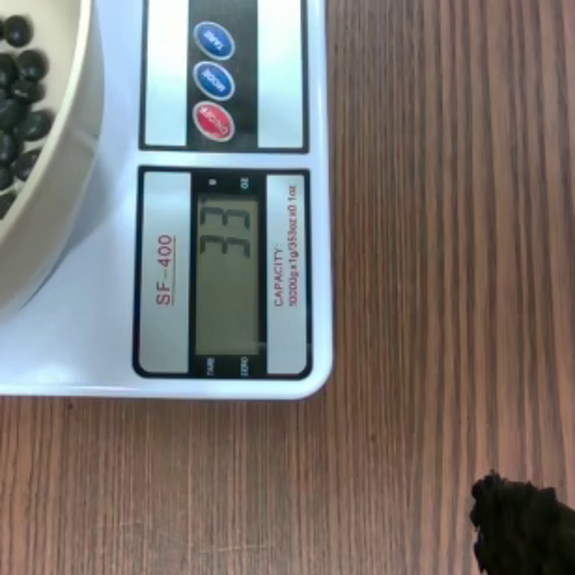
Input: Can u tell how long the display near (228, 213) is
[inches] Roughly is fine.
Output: ~2 in
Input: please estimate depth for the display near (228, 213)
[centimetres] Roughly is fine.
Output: ~20 cm
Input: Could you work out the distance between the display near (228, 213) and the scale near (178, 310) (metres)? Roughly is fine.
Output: ~0.04 m
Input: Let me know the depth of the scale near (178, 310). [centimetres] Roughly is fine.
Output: ~19 cm
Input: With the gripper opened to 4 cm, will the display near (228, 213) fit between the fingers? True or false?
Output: True
